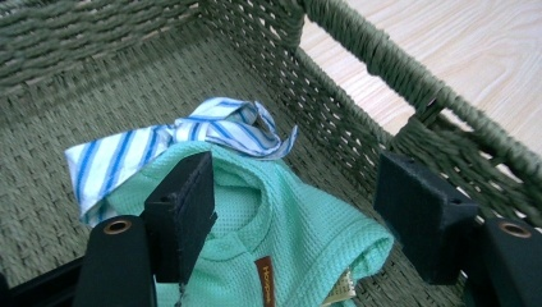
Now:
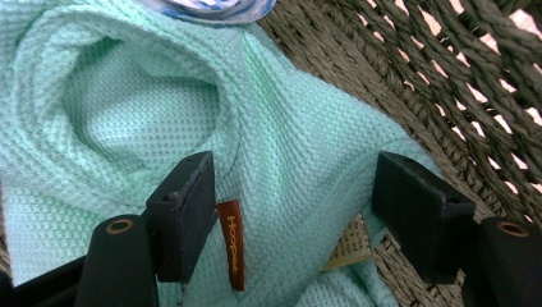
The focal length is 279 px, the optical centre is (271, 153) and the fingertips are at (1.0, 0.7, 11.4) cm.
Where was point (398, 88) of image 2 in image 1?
[364, 193]
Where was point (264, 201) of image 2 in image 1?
[287, 255]
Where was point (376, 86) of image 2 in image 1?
[351, 192]
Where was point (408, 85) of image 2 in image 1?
[370, 191]
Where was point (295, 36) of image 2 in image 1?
[301, 163]
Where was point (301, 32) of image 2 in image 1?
[304, 161]
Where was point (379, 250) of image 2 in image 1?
[360, 298]
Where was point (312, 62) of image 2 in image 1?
[312, 178]
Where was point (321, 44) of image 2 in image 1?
[317, 168]
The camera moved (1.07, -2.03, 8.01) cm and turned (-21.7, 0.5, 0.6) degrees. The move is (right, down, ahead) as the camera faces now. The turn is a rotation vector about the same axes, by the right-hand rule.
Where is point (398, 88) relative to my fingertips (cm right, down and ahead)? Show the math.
Same point in image 1: (364, 193)
Lens distortion: small
Corrected for the turn = (364, 193) rotated by (21.7, -0.5, -0.6) degrees = (363, 85)
Disparity in x = 363 − 398 = -35 px
Pixels from centre = 363 − 271 = 92 px
Depth = (focal length × move right − pixels from centre × move ahead) / disparity = (279 × 1.07 − 92 × 8.01) / (-35) = (298.53 − 736.92) / (-35) = -438.39 / (-35) = 12.5 cm
Right of the camera = (x − centre x) × depth / focal length = (398 − 271) × 12.5 / 279 = 5.7 cm
Down from the camera = (y − centre y) × depth / focal length = (88 − 153) × 12.5 / 279 = -2.9 cm
Offset = (right, down, depth) − fingertips = (5.7, -2.9, 12.5) − (1.0, 0.7, 11.4) = (4.7, -3.6, 1.1) cm
If I closed now, would that point be between the fingertips? no
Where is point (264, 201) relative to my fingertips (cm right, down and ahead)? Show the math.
Same point in image 1: (287, 255)
Lens distortion: small
Corrected for the turn = (287, 255) rotated by (21.7, -0.5, -0.6) degrees = (284, 145)
Disparity in y = 145 − 201 = -56 px
Pixels from centre = 145 − 153 = -8 px
Depth = (focal length × move down − pixels from centre × move ahead) / disparity = (279 × (-2.03) − (-8) × 8.01) / (-56) = (-566.37 − (-64.08)) / (-56) = -502.29 / (-56) = 9.0 cm
Right of the camera = (x − centre x) × depth / focal length = (264 − 271) × 9.0 / 279 = -0.2 cm
Down from the camera = (y − centre y) × depth / focal length = (201 − 153) × 9.0 / 279 = 1.5 cm
Offset = (right, down, depth) − fingertips = (-0.2, 1.5, 9.0) − (1.0, 0.7, 11.4) = (-1.2, 0.8, -2.4) cm
If I closed now, would that point be between the fingertips? maybe
